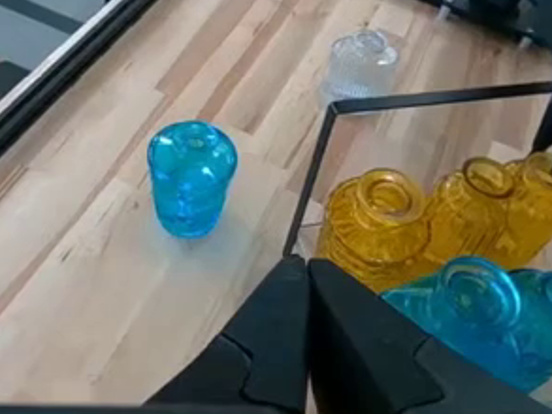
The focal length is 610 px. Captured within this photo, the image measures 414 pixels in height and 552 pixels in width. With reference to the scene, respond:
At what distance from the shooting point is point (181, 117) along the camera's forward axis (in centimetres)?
60.0

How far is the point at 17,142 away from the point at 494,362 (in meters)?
0.436

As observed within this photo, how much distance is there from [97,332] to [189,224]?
0.362 ft

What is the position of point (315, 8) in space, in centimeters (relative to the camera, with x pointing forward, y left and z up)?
(74.4, -4.8, 24.6)

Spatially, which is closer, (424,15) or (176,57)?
(176,57)

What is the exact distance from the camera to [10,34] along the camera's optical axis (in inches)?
74.18

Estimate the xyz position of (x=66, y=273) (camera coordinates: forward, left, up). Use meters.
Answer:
(0.482, 0.166, -0.053)

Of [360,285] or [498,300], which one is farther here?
[498,300]

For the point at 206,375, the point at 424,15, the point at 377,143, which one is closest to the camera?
the point at 206,375

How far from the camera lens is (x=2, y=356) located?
43.5 centimetres

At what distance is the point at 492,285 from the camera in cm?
33.2

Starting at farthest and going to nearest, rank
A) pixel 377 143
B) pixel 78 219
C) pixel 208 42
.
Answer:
pixel 208 42
pixel 377 143
pixel 78 219

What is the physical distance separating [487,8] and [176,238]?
0.510 metres

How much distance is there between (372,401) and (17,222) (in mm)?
487

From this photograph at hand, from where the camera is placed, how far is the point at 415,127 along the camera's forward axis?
64.8cm

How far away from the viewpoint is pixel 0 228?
1.619ft

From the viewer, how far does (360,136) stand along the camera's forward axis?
62.5 cm

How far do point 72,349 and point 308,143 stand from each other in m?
0.294

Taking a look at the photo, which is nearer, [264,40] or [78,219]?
[78,219]

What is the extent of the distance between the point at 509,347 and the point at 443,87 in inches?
16.51

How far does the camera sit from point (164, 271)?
0.497 m

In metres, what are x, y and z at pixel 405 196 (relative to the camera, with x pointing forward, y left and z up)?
(0.397, -0.083, 0.007)

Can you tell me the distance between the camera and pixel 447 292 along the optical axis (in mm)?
336
